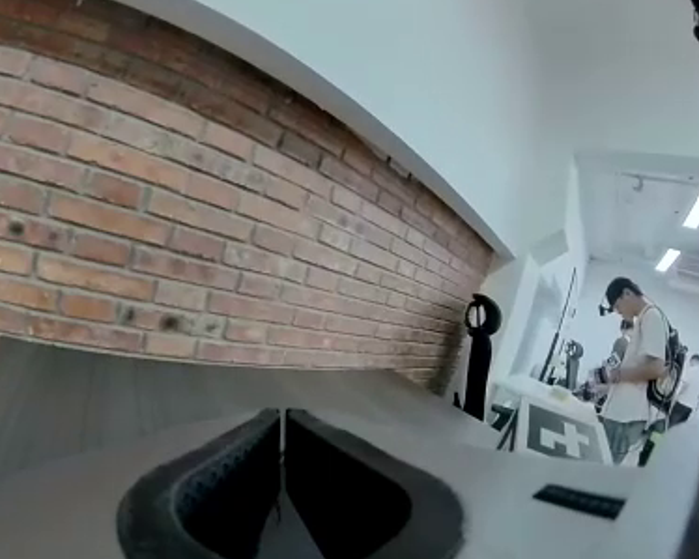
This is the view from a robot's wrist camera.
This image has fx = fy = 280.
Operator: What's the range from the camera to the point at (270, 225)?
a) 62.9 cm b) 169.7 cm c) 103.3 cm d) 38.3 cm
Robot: a
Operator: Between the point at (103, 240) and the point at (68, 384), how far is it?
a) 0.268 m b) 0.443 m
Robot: a
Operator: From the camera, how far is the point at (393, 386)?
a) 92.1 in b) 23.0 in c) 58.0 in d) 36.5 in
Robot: d
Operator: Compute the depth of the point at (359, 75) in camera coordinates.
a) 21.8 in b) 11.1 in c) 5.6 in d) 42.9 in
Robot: a
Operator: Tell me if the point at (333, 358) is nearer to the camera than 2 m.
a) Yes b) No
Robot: a
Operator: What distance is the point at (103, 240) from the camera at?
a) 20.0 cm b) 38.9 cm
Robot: b
